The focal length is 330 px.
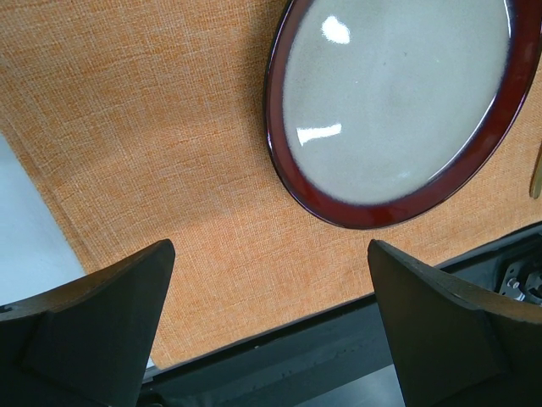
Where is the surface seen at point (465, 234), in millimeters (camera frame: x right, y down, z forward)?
(184, 24, 316)

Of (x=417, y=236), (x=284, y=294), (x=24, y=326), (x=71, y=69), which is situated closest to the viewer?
(x=24, y=326)

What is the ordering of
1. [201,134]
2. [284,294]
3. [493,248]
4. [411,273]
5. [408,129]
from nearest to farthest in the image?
[411,273], [201,134], [408,129], [284,294], [493,248]

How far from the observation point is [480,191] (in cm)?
30.6

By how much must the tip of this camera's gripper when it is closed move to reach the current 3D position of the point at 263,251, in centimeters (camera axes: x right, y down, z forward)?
(-0.6, 1.5, 10.6)

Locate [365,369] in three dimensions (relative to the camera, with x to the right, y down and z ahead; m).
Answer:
(0.114, 0.198, 0.409)

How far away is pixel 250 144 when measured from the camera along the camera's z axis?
0.693 ft

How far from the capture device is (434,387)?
8.9cm

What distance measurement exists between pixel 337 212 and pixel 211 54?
0.437ft

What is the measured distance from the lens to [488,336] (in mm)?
66

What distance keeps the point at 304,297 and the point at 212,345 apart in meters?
0.085

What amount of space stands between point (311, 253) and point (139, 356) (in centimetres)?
17.7

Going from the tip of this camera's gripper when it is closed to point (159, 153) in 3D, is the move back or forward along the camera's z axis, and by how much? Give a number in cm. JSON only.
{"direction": "forward", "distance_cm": 4.5}

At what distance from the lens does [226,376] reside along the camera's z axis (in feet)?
1.081

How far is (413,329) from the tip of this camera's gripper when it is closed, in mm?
69

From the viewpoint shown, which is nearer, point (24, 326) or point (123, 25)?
point (24, 326)

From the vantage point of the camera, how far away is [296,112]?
0.202 metres

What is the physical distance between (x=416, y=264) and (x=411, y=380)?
0.036 m

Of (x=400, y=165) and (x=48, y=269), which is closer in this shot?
(x=48, y=269)

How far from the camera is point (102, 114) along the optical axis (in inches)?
6.80

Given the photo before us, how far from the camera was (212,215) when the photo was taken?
0.227 metres

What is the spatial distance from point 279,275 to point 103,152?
15.6 cm

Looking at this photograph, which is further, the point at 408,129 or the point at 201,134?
the point at 408,129

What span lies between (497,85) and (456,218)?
12.0 centimetres

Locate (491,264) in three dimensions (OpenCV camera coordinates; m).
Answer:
(0.257, 0.066, 0.387)

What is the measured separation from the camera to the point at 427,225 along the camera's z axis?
30.0 cm

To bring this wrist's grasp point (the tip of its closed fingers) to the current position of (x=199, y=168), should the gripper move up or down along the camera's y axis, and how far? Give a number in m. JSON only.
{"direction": "up", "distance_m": 0.042}
